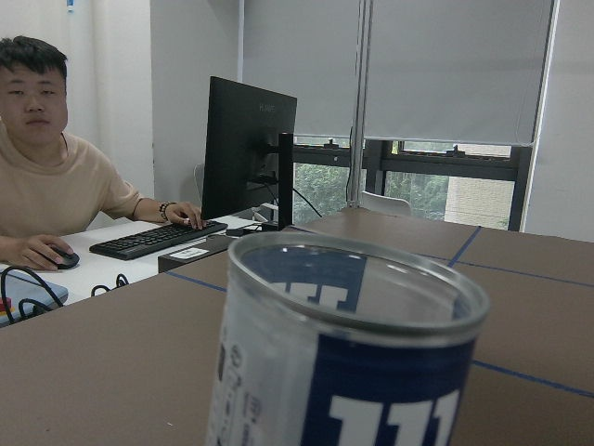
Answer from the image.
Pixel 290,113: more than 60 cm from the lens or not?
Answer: Yes.
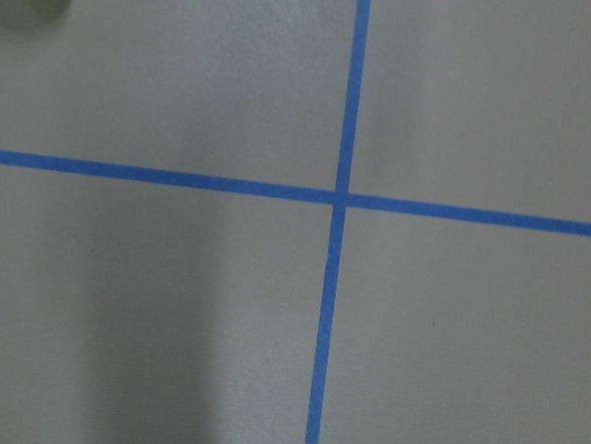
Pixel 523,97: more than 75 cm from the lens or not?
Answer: No.
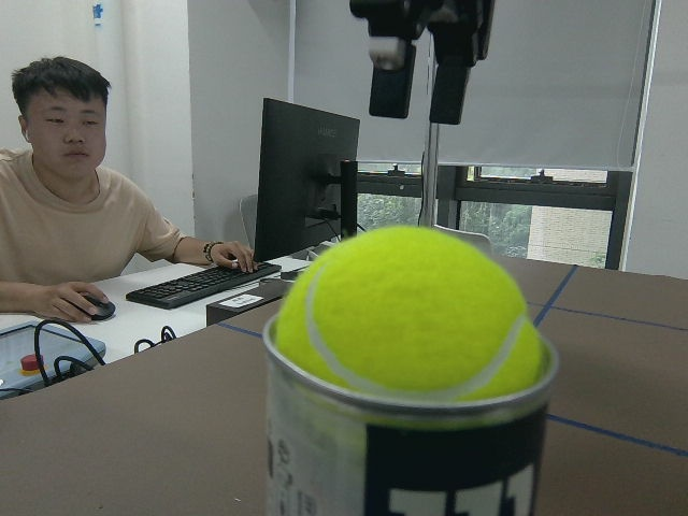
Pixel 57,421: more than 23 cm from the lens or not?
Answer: Yes.
